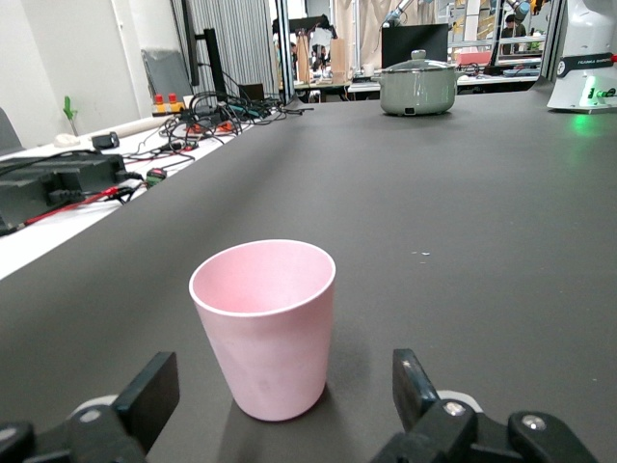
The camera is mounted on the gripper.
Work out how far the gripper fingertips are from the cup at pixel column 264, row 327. 2.4 cm
